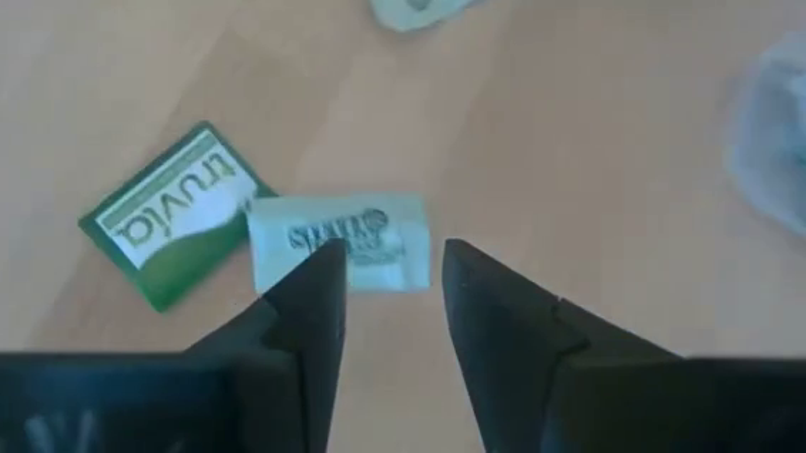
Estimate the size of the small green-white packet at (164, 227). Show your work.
Physical size ≈ 5.2 cm
Endpoints: (120, 268), (241, 158)
Apparent size = √((241 - 120)² + (268 - 158)²) = 164 px
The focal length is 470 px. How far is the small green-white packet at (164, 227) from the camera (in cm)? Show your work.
Distance from the camera = focal length × physical size / apparent size = 470 × 5.2 / 164 = 14.9 cm
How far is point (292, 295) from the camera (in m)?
0.075
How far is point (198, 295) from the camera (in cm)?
14.9
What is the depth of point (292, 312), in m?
0.069
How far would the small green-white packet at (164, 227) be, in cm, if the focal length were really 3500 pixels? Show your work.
Distance from the camera = focal length × physical size / apparent size = 3500 × 5.2 / 164 = 111.0 cm
